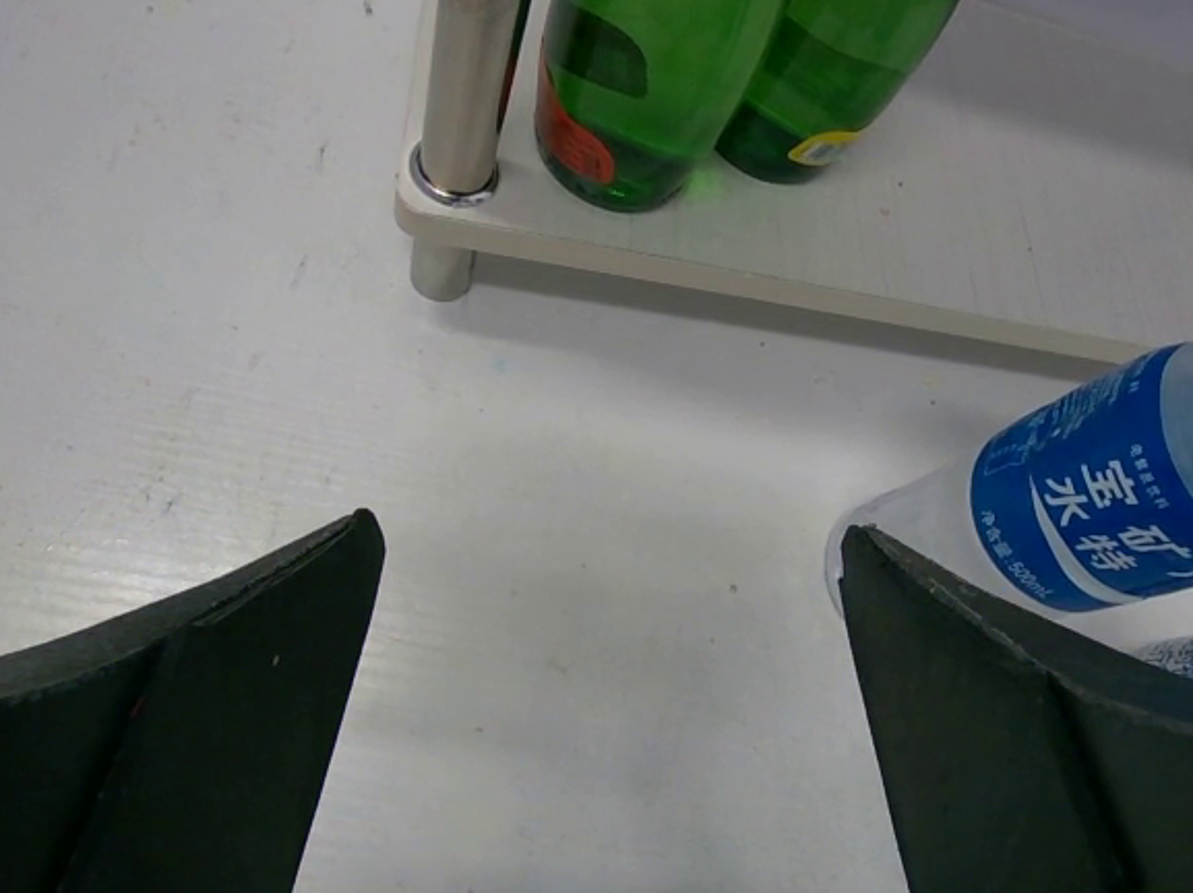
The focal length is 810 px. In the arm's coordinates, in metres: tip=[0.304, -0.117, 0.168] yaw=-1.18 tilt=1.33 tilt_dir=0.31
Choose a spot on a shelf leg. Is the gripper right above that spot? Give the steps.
Shelf leg: pixel (468, 65)
Spot straight below the gripper: (476, 669)
Offset right in the image ≈ -0.036 m
Offset up in the image ≈ 0.146 m
Image right, in the arm's axes = (cos(yaw), sin(yaw)) = (cos(-1.18), sin(-1.18)) = (0.381, -0.925)
Image up, in the arm's axes = (-sin(yaw), cos(yaw)) = (0.925, 0.381)
Move = offset right · image right + offset up · image up = -0.036 · (0.381, -0.925) + 0.146 · (0.925, 0.381) = (0.121, 0.089) m
Target = tip + move = (0.304, -0.117) + (0.121, 0.089) = (0.425, -0.028) m
Distance to move = √(0.121² + 0.089²) = 0.150 m
Lined up (within 0.02 m)? 0.150 ≥ 0.02, so no
